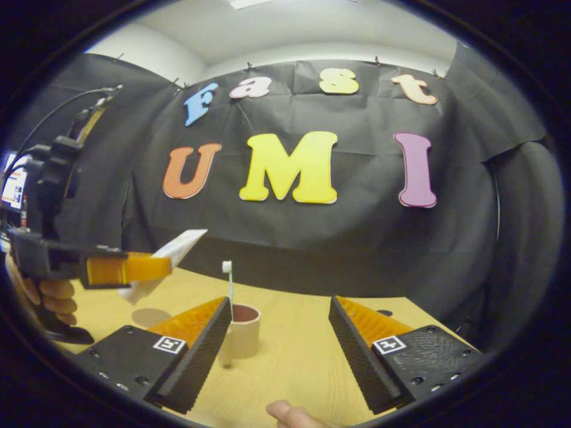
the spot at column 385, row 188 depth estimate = 21.3 inches.
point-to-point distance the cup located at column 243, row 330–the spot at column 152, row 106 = 53.3 inches.
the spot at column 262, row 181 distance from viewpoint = 26.4 inches.
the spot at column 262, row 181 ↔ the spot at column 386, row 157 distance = 17.9 inches.
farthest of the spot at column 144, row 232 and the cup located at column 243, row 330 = The spot at column 144, row 232.
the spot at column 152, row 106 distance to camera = 30.4 inches.
